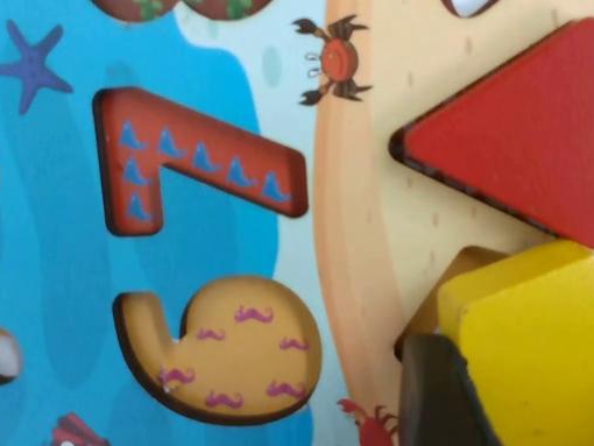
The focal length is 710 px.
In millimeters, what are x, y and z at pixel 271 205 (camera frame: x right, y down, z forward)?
(-5, -3, 139)

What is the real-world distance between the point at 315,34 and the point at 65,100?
0.051 metres

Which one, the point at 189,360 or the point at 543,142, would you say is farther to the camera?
the point at 189,360

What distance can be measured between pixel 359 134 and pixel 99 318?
0.065m

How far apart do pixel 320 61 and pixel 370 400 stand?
6.6cm

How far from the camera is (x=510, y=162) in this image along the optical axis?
0.400ft

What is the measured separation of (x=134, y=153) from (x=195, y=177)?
0.014 metres

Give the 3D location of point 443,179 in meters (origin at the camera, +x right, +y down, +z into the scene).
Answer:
(0.027, -0.008, 0.130)

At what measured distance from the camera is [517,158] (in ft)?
0.399

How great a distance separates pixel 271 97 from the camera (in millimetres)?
133

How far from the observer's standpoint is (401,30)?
12.8cm

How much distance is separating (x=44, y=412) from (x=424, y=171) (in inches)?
3.69

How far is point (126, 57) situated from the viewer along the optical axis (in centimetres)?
13.5

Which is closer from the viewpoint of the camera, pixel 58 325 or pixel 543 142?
pixel 543 142

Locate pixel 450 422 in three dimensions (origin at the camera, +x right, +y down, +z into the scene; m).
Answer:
(0.018, 0.023, 0.085)

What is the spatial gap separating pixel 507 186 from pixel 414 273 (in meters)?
0.024

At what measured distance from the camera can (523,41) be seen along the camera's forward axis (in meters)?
0.126

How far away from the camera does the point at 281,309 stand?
14.5 cm

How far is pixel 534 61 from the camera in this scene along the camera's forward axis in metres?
0.118

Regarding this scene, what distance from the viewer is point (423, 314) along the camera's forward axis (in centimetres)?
13.6
